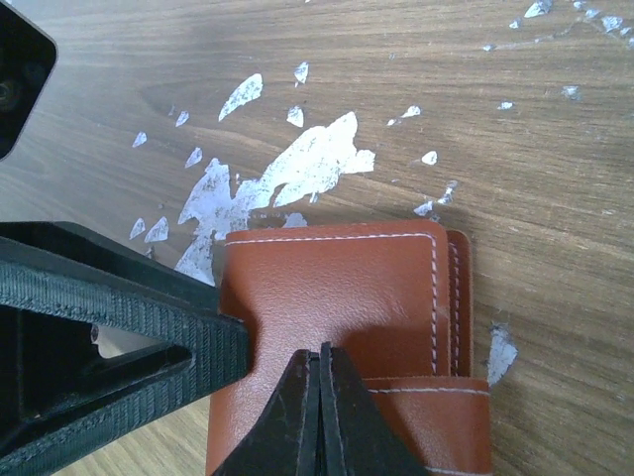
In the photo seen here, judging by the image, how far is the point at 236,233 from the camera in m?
0.116

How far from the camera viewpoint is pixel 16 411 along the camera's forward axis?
0.098 m

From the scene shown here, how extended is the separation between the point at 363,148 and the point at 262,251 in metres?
0.050

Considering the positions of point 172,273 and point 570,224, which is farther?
point 172,273

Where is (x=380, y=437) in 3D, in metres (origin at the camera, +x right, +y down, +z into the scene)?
(0.009, 0.029, 0.057)

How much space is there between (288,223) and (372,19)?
0.081 m

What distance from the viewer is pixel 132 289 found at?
9.7cm

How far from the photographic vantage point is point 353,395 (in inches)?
2.75

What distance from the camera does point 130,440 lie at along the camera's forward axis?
159mm

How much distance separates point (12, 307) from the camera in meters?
0.096

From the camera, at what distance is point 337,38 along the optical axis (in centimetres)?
14.8

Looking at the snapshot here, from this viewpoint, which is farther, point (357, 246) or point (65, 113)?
point (65, 113)

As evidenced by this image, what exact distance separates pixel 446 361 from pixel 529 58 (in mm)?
87

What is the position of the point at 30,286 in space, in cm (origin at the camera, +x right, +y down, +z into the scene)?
(-6.5, 1.0, 8.6)

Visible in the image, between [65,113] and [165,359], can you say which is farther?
[65,113]

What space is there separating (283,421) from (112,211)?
184 millimetres

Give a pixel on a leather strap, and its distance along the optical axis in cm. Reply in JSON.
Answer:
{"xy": [426, 416], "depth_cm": 8.3}

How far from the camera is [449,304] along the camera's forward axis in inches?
3.61
